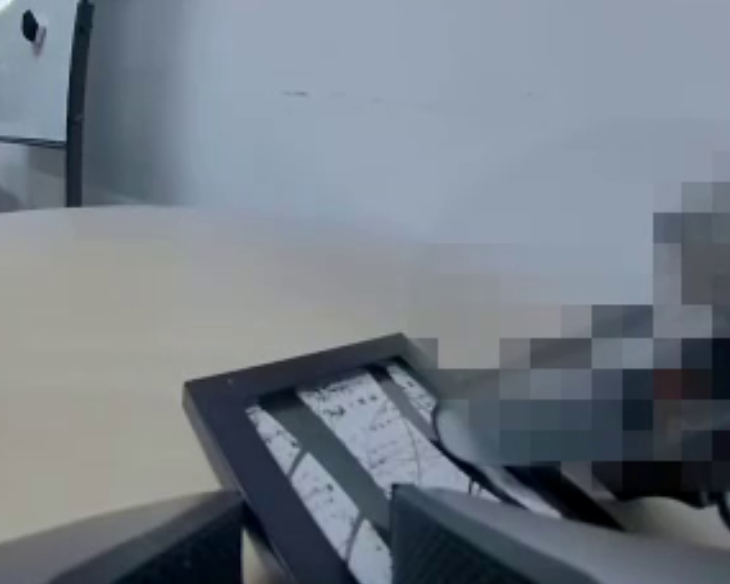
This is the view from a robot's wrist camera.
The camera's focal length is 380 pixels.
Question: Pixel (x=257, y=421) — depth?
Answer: 0.12 m

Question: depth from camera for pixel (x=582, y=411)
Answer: 0.10 m

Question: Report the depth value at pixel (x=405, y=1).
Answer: 0.63 m

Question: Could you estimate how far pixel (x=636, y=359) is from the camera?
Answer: 0.09 m

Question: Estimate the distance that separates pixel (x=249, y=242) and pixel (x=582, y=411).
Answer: 0.48 m

